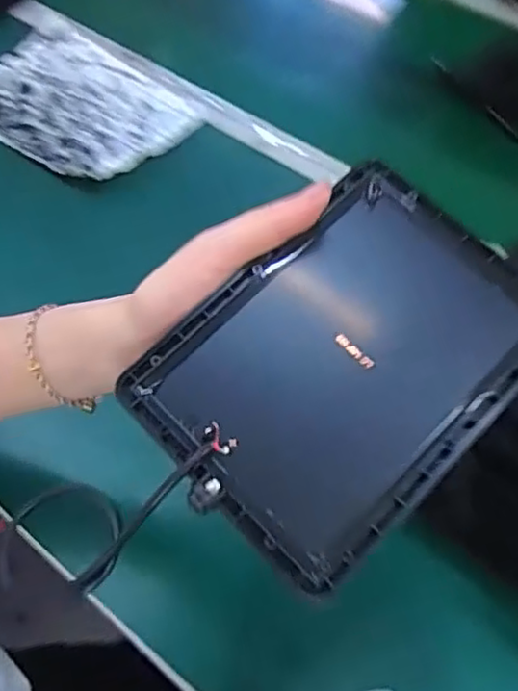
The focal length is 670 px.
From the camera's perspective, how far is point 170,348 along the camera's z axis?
27.7 centimetres

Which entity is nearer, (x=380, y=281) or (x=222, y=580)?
(x=380, y=281)

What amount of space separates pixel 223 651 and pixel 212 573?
0.048m

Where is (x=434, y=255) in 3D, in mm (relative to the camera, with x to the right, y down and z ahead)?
(81, -42, 311)

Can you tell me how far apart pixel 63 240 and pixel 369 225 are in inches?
15.24

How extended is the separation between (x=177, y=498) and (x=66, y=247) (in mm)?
289

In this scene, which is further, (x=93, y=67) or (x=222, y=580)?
(x=93, y=67)

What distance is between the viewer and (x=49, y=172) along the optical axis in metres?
0.608

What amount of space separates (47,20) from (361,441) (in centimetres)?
67.5

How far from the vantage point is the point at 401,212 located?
0.307m

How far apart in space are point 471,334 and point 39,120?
0.532 meters

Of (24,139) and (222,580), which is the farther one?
(24,139)

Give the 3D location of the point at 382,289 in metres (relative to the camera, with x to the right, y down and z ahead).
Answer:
(0.059, -0.028, 0.320)

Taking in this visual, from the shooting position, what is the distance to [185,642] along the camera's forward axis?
445mm

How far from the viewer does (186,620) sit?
0.447 metres

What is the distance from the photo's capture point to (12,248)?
0.613 metres

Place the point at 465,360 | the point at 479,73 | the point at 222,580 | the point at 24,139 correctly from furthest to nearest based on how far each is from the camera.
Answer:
the point at 479,73, the point at 24,139, the point at 222,580, the point at 465,360

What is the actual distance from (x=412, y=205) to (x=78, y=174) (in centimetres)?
39.6

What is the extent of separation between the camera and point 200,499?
25.8cm

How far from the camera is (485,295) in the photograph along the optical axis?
308 mm

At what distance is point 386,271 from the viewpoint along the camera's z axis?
317 mm

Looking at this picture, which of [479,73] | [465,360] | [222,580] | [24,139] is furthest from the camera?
[479,73]

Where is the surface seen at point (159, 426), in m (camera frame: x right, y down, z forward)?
(-0.040, 0.032, 0.271)
